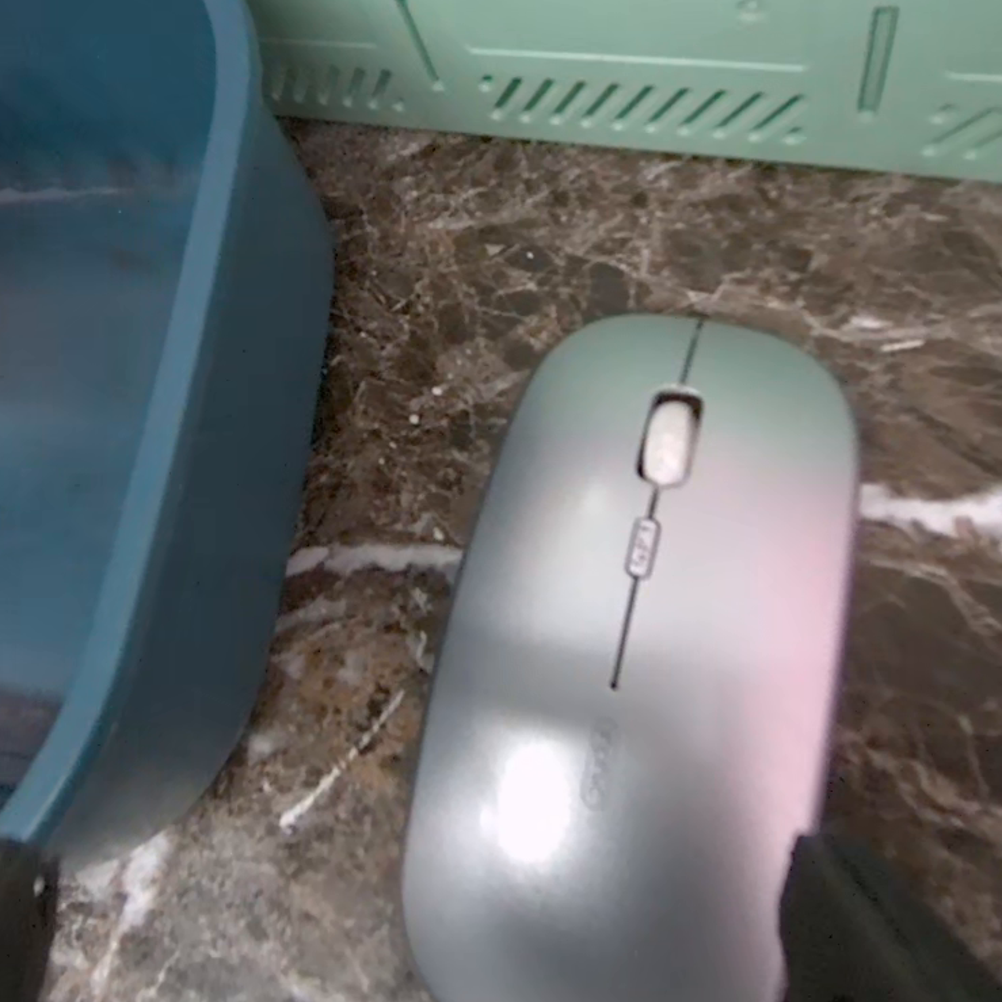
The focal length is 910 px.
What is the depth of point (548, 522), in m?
0.143
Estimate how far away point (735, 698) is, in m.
0.126
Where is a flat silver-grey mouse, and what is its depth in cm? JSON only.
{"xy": [632, 655], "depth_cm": 13.2}
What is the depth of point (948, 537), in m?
0.146
